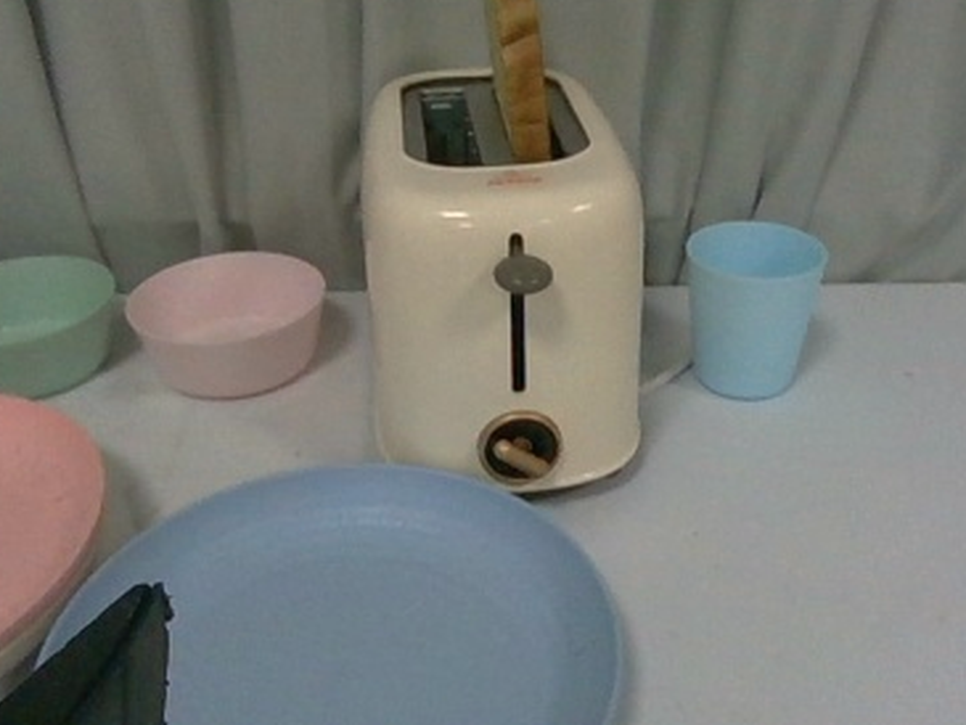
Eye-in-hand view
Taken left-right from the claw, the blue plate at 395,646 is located four centimetres left.
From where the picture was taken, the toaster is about forty-four centimetres away.
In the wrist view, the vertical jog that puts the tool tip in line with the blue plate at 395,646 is twenty-five centimetres down.
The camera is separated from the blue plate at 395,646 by forty-four centimetres.
